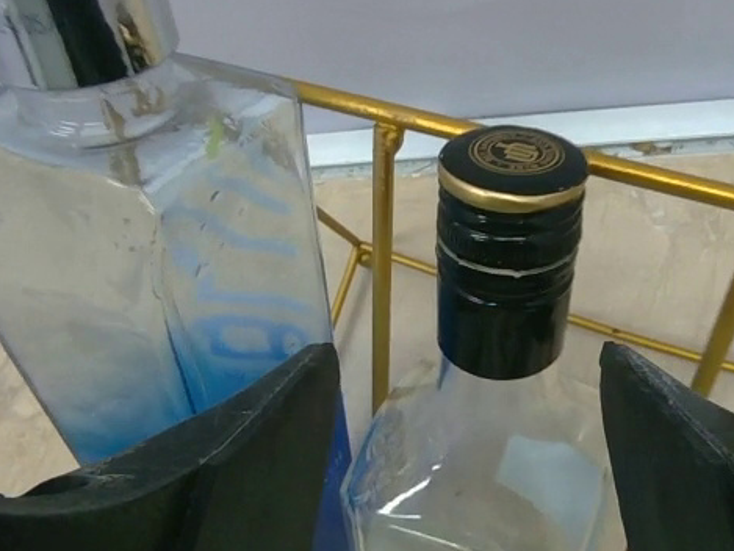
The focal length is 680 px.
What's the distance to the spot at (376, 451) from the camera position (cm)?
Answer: 18.1 centimeters or so.
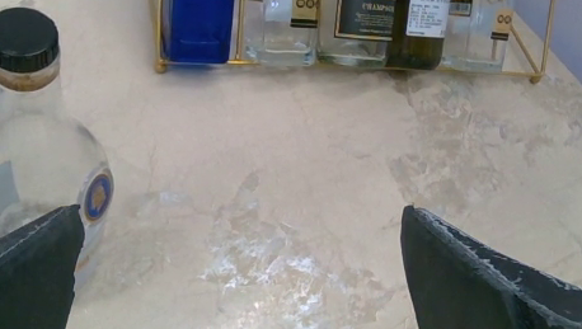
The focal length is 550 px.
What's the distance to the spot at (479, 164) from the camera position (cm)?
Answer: 62.3 centimeters or so.
